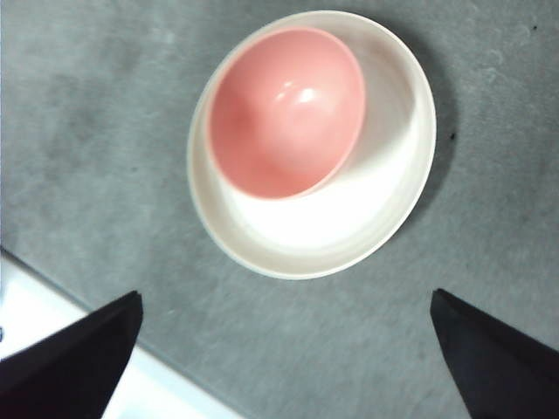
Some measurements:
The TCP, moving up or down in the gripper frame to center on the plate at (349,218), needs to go 42 millimetres down.
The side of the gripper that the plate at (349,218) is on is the right.
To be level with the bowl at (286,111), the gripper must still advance 227 millimetres.
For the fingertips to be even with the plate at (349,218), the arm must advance 169 millimetres.
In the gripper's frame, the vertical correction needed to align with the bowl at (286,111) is 29 millimetres up.
